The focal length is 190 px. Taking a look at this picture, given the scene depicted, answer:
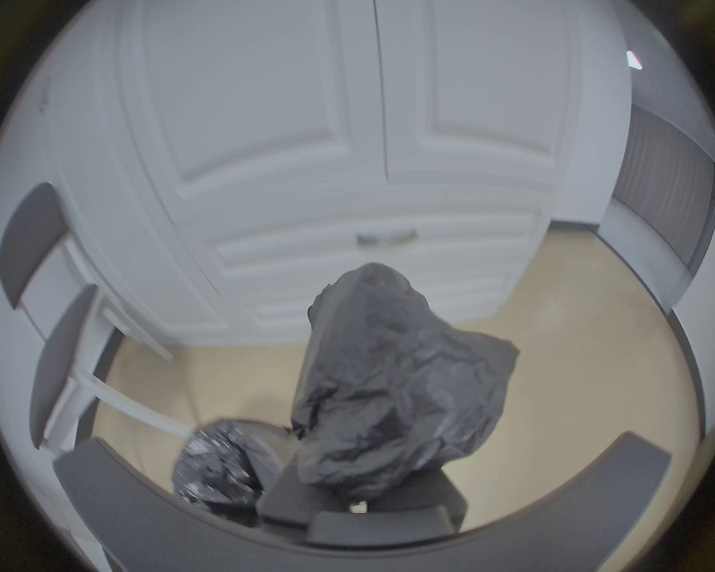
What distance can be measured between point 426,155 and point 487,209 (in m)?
0.161

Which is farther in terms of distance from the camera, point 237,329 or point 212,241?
point 237,329

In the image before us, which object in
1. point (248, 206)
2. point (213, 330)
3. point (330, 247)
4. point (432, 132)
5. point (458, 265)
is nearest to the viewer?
point (432, 132)

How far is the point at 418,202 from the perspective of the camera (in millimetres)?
295

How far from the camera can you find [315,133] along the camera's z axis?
21.4 centimetres

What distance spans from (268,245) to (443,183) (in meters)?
0.320

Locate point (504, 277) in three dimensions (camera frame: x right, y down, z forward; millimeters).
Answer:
(393, -23, 441)

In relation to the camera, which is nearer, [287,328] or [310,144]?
[310,144]

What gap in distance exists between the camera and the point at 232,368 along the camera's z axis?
0.542 meters

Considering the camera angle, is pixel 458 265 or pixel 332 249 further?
pixel 458 265

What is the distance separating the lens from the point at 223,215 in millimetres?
278

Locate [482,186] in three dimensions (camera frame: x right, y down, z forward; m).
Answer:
(0.215, -0.173, 0.275)

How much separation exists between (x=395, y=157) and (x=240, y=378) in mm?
695

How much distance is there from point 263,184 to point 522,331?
2.704ft

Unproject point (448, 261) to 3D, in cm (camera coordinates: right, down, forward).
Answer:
(19.7, -5.4, 39.0)

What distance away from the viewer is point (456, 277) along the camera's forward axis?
0.427 m

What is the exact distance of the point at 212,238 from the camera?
30.4cm

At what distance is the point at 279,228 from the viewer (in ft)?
1.013

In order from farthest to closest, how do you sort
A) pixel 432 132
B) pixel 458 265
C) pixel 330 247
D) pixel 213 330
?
pixel 213 330, pixel 458 265, pixel 330 247, pixel 432 132

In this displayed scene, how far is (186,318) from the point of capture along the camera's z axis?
46.7cm

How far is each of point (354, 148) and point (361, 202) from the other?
0.272ft

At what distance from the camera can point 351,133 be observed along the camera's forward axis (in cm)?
21.8

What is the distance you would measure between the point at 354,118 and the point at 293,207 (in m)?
0.159
